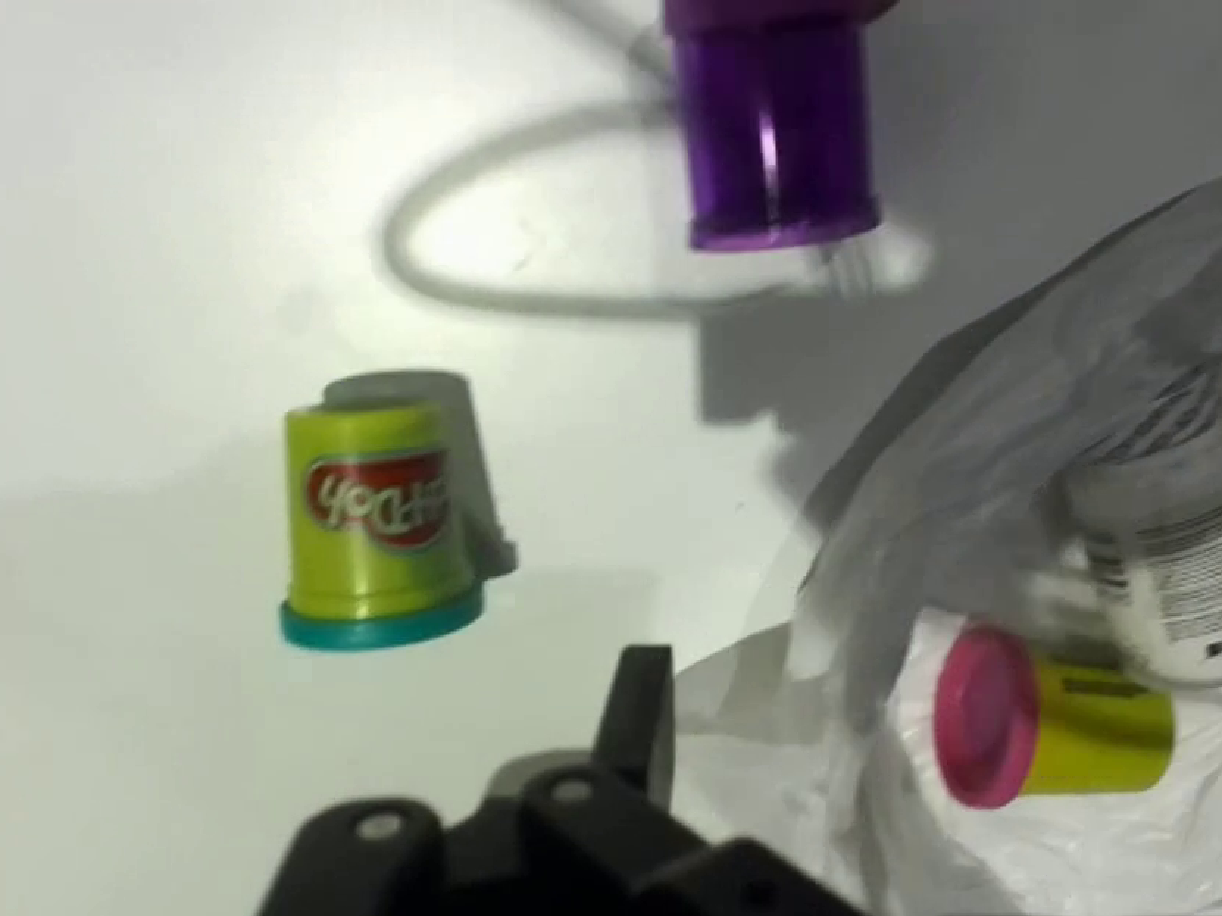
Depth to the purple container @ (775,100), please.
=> 0.235 metres
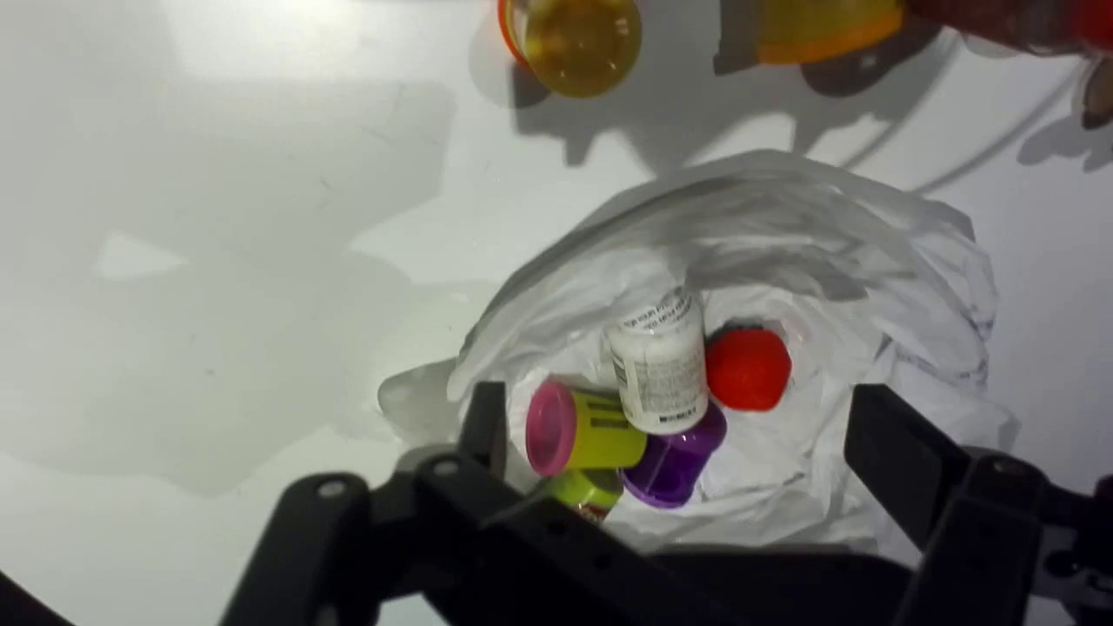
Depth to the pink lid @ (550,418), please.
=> 0.336 metres
